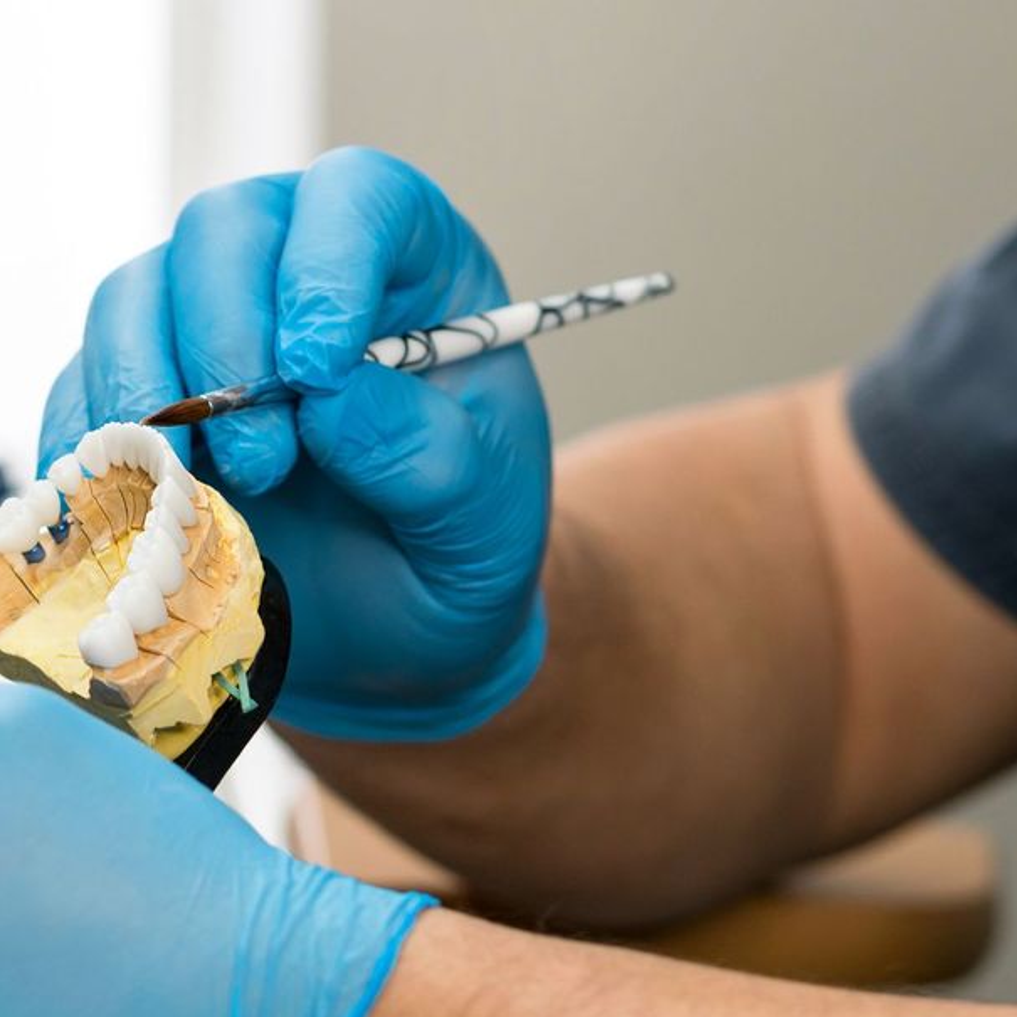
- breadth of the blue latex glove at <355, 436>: 11 cm.
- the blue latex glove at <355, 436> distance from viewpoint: 62 cm.
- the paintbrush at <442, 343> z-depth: 64 cm.
